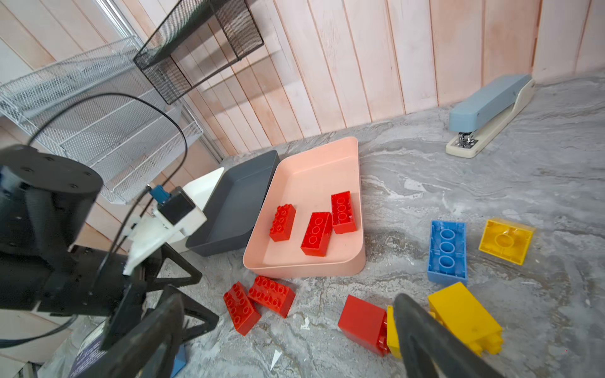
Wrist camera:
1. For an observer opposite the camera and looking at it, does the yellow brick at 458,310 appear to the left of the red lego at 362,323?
yes
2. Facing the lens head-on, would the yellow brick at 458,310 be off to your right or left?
left
